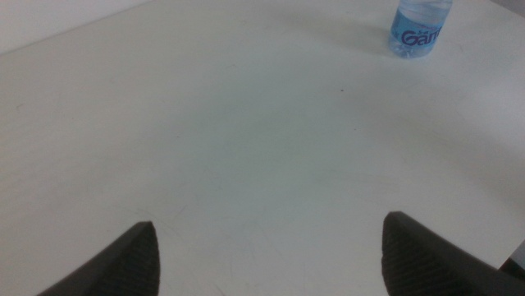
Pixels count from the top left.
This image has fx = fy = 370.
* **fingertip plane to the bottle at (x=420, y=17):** 40 centimetres
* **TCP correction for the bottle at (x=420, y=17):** Right 20 centimetres; up 6 centimetres
